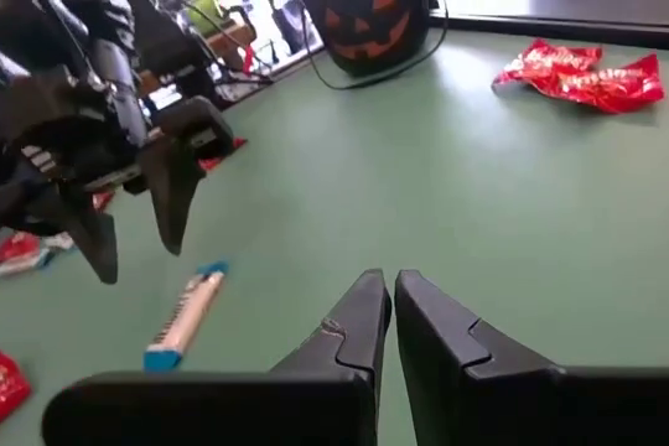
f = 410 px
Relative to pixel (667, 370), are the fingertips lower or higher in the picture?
higher

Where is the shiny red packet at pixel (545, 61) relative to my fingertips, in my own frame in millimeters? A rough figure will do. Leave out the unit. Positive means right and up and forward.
151, 66, 281

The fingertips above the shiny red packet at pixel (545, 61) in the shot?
no

